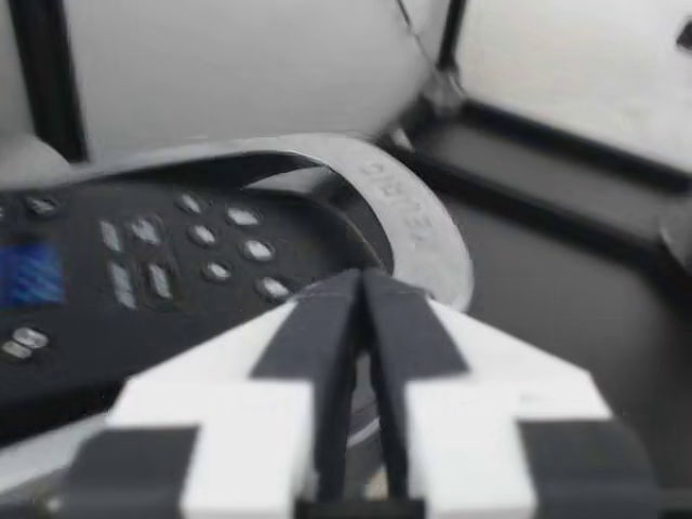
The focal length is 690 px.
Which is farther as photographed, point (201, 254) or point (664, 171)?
point (664, 171)

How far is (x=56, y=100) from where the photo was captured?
0.366 meters

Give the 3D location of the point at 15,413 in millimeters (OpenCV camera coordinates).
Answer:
(-70, 32, 137)

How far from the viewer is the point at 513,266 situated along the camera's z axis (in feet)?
1.984

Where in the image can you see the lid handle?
[422,207]

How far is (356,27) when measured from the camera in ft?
2.101

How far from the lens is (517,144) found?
2.463 feet

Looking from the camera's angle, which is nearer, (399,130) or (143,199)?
(143,199)

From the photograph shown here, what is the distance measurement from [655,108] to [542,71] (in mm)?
133

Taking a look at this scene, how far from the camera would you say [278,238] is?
0.196 meters

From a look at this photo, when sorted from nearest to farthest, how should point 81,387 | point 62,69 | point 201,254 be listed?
point 81,387
point 201,254
point 62,69

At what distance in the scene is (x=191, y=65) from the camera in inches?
18.19

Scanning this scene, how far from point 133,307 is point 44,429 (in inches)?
1.35

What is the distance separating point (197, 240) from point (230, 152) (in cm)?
3.6

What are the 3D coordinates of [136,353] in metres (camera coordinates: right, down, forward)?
(-0.051, 0.022, 0.153)

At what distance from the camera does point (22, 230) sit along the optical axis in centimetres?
17.5

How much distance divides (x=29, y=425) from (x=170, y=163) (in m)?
0.093

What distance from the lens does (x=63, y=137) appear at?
0.376 metres
